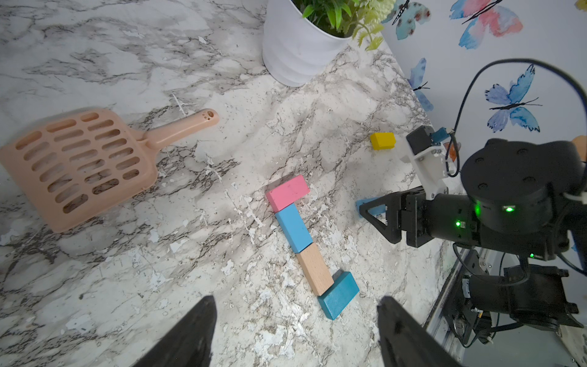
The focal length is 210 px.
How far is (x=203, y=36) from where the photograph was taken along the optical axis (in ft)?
1.04

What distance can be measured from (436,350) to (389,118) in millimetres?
502

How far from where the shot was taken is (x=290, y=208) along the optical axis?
0.28 metres

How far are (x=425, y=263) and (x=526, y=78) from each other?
478 millimetres

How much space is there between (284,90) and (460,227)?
31.3cm

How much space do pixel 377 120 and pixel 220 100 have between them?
334 mm

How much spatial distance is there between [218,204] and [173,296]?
0.329ft

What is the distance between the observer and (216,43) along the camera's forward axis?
325 millimetres

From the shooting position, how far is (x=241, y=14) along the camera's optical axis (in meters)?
0.37

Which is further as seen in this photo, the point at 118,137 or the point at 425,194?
the point at 425,194

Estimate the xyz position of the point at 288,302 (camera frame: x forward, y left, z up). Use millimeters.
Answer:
(264, 6, -143)

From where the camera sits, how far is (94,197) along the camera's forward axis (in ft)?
0.62

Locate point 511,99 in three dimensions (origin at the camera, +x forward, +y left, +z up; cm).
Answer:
(50.7, -54.2, 19.5)

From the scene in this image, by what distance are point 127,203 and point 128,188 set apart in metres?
0.03

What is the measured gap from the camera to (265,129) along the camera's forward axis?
32.2 cm

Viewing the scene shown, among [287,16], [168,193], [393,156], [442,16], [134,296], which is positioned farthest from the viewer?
[442,16]

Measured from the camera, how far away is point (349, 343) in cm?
28.5

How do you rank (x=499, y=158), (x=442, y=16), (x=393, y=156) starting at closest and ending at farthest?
(x=499, y=158)
(x=393, y=156)
(x=442, y=16)

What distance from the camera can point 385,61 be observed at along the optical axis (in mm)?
556

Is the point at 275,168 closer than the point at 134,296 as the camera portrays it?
No

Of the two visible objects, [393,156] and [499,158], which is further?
[393,156]

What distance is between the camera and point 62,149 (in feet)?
0.62

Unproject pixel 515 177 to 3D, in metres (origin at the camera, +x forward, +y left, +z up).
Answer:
(0.154, -0.168, 0.004)
